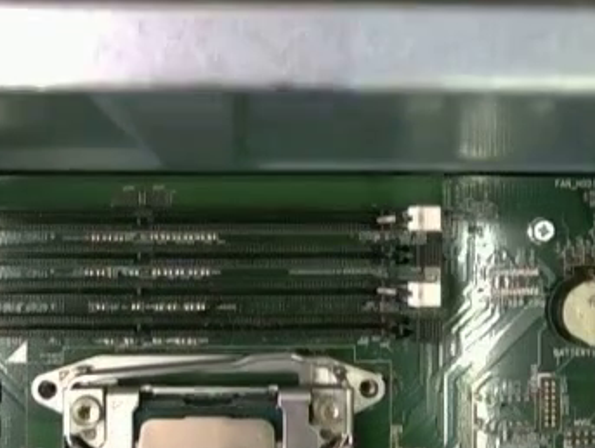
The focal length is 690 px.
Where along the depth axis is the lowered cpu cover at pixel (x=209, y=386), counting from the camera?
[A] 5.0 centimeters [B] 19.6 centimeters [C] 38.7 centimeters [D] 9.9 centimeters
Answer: B
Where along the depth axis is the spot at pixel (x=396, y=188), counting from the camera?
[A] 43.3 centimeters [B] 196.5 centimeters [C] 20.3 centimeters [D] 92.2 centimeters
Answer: C
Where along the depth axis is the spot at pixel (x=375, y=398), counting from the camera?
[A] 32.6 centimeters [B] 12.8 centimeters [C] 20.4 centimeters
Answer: C
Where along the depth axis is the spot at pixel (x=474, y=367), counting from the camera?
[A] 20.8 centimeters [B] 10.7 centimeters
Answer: A
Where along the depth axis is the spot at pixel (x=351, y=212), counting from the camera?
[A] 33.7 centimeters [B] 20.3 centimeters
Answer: B
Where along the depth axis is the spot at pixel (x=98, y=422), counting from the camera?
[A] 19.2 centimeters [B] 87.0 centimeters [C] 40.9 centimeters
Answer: A
